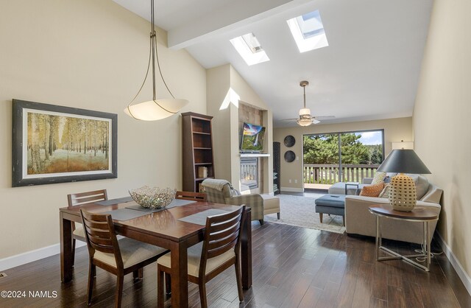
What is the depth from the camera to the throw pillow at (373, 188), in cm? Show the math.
Edges: (360, 192), (384, 188)
Physical span across the view ≈ 37.9 cm
Span in pixels = √((384 − 360)² + (192 − 188)²) = 24 px
Focal length ≈ 240 px
Distance = focal length × physical span ÷ span in pixels = 240 × 37.9 ÷ 24 = 379.0 cm
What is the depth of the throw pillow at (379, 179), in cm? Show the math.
Edges: (370, 184), (385, 173)
Physical span across the view ≈ 37.9 cm
Span in pixels = √((385 − 370)² + (184 − 173)²) = 19 px
Distance = focal length × physical span ÷ span in pixels = 240 × 37.9 ÷ 19 = 478.7 cm
